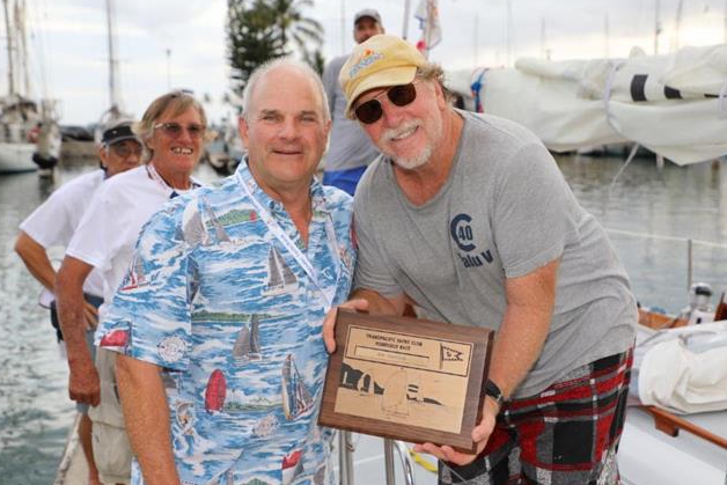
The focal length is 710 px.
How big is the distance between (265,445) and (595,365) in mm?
1003

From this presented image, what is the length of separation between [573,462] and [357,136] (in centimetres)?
288

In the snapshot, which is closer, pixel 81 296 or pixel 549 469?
pixel 549 469

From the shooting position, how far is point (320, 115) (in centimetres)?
208

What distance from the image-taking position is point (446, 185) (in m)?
2.02

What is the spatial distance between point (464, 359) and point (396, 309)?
454 mm

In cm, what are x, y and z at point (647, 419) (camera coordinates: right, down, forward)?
(135, 84, 330)

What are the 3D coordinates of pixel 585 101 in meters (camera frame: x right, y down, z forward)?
(1.24, -0.79, 3.93)

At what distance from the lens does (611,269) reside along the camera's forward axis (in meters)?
2.13

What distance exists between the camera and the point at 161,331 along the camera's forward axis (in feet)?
6.01

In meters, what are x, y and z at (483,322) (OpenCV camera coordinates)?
(0.37, 0.25, 2.17)

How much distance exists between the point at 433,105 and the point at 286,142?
0.43m

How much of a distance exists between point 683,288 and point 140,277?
14.0 m

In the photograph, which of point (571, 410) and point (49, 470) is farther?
point (49, 470)

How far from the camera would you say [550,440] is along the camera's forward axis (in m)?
2.14

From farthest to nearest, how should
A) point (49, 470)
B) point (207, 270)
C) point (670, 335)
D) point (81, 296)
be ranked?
point (49, 470), point (670, 335), point (81, 296), point (207, 270)

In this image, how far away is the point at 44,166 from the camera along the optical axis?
4762 centimetres

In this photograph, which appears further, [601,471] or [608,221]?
[608,221]

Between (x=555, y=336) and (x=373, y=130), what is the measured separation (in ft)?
2.67

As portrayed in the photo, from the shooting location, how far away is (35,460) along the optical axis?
310 inches

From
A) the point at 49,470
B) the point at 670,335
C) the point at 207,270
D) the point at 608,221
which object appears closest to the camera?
the point at 207,270

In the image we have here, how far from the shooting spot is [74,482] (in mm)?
4697

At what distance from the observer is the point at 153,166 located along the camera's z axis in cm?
315
